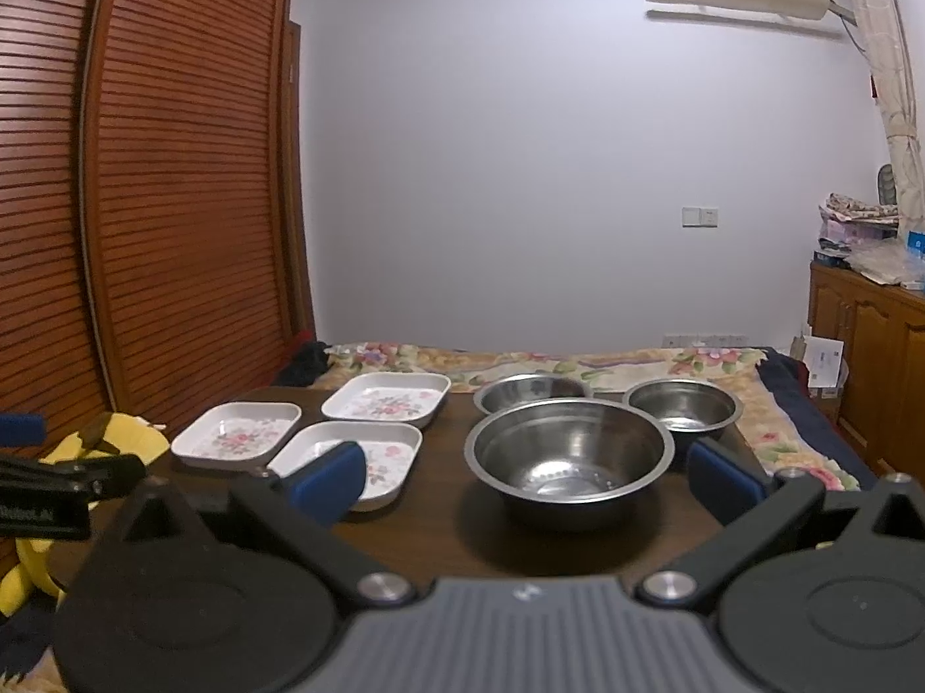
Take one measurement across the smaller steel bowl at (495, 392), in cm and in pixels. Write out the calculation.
Real size ≈ 12.9 cm
Opposite edges: (474, 399), (581, 381)
Size in the image = √((581 - 474)² + (399 - 381)²) = 109 px
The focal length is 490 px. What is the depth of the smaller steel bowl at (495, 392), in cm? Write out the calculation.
Distance from the camera = focal length × real size / size in the image = 490 × 12.9 / 109 = 58.0 cm
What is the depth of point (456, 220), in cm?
225.8
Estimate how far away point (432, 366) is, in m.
1.524
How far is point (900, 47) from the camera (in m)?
1.377
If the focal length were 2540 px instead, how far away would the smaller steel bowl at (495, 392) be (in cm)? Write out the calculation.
Distance from the camera = focal length × real size / size in the image = 2540 × 12.9 / 109 = 300.6 cm
